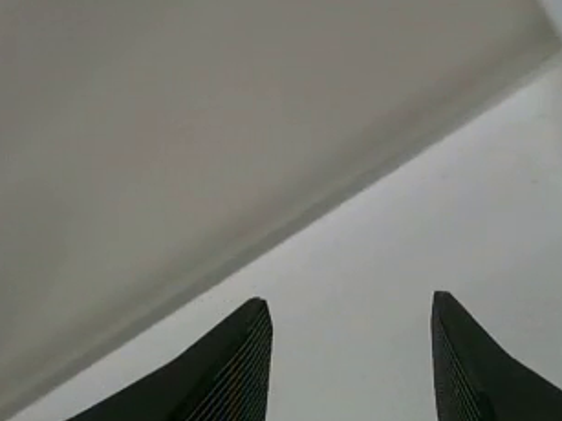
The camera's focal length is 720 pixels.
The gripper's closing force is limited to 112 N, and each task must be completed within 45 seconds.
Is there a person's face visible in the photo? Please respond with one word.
No
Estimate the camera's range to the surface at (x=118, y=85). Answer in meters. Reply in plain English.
Roughly 0.537 m from the viewpoint.
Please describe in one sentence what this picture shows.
The picture shows two dark, ridged gripper fingers in front of a plain pale surface, with a greyish-beige surface meeting it along a diagonal edge.
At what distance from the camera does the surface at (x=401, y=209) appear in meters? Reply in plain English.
Roughly 0.567 m.
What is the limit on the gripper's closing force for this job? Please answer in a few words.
112 N
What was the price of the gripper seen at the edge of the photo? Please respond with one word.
Unknown
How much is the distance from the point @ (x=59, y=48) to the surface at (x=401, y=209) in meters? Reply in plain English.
That's roughly 0.274 m.
